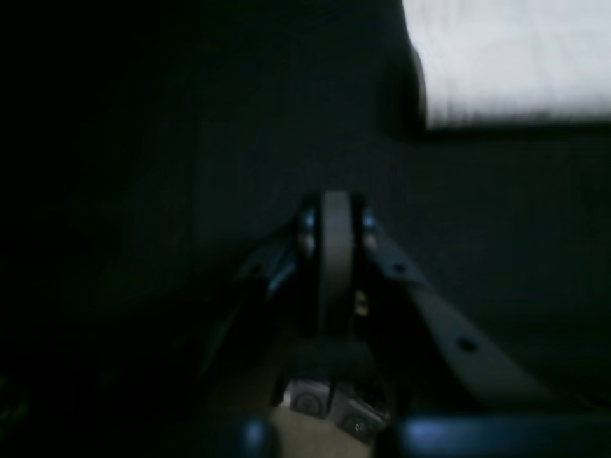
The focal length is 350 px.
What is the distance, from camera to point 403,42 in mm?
161

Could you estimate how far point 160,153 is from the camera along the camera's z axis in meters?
0.184

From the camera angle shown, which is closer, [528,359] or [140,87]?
[528,359]

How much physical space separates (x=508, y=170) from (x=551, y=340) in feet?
0.251

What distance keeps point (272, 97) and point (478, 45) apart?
100 millimetres

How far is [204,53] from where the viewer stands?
0.187 m

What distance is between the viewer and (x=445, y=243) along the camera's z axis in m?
0.153

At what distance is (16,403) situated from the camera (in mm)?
186

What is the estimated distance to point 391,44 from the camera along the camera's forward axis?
16.2cm

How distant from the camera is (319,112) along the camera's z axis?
0.166 m

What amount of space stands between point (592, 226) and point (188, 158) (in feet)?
0.626

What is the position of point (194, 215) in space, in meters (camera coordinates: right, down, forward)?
(-0.054, -0.006, 0.173)

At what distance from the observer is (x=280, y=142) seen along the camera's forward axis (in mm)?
169

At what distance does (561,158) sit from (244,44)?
0.163m

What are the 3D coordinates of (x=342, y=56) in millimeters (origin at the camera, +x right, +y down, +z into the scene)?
(18, -83, 167)

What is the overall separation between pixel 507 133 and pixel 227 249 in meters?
0.142

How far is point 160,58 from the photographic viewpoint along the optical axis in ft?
0.636

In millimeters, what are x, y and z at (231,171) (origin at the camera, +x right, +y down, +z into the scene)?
(-36, -28, 172)

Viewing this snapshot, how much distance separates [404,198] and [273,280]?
0.307 feet
